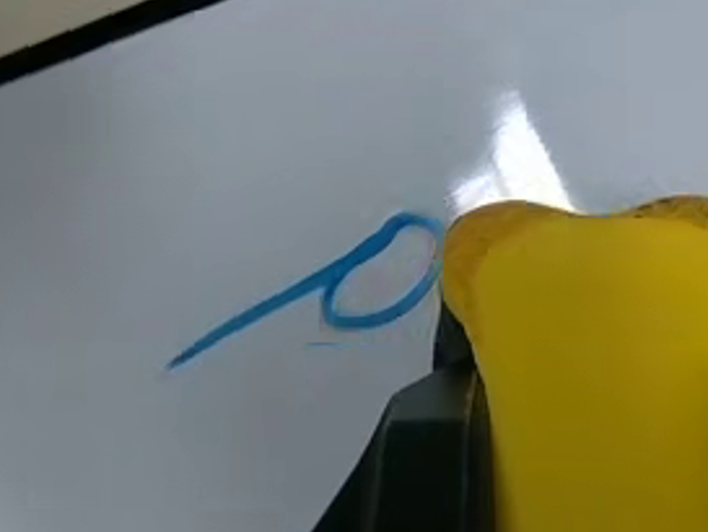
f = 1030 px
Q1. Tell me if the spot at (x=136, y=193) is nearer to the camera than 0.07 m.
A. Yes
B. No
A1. B

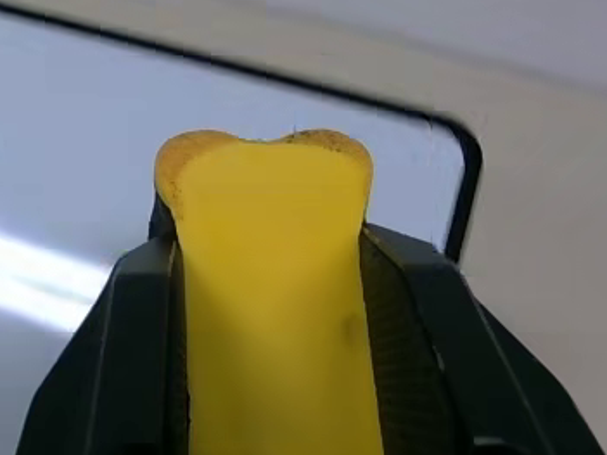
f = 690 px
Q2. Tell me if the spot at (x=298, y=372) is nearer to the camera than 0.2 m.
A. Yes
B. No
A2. A

